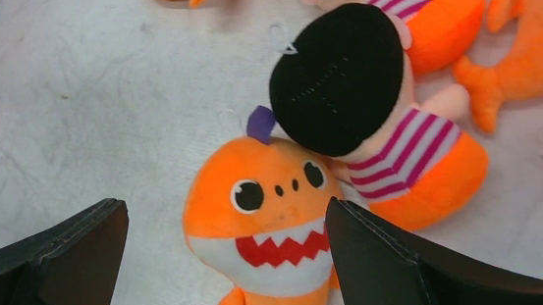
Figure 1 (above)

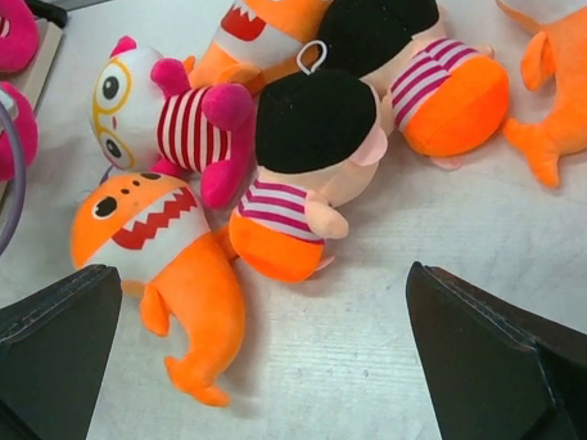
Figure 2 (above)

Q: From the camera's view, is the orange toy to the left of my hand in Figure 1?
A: Nope
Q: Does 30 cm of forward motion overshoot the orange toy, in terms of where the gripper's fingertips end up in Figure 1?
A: Yep
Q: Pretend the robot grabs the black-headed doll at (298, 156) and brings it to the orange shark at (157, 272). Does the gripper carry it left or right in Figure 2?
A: Left
